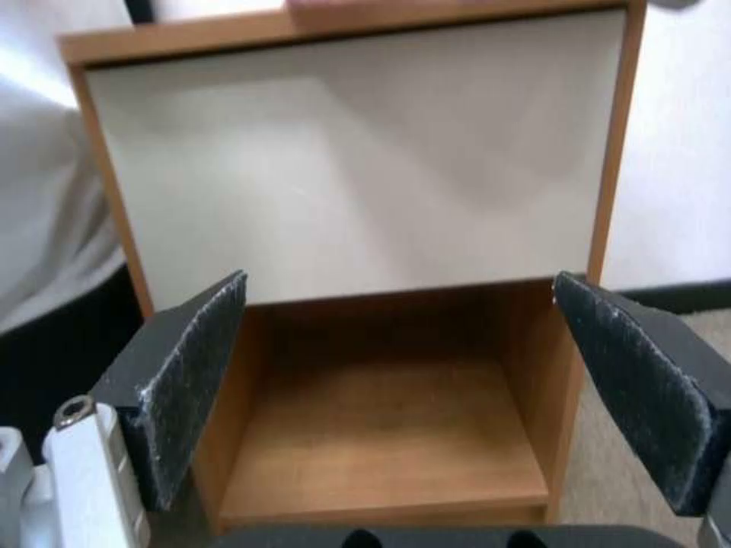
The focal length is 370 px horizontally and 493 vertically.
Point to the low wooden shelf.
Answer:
(381,433)

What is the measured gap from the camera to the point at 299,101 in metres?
0.245

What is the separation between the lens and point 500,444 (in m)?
0.438

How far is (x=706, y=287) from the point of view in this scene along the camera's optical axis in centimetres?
66.8

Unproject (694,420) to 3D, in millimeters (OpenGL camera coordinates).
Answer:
(64, -22, -71)

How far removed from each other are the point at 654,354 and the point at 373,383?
460mm

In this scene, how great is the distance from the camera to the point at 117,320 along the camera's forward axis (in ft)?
1.188

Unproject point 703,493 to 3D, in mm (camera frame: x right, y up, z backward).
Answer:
(66, -33, -72)

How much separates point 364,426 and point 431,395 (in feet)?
0.319

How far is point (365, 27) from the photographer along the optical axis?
220 millimetres

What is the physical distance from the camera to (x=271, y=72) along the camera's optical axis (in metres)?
0.238

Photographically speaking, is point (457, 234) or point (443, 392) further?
point (443, 392)

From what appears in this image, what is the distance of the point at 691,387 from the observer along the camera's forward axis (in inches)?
2.86

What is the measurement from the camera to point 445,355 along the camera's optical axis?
55.6 centimetres

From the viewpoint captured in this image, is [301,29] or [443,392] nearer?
[301,29]

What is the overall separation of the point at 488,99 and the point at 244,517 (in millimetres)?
396

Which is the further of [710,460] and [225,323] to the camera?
[225,323]

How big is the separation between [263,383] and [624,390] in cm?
51.2
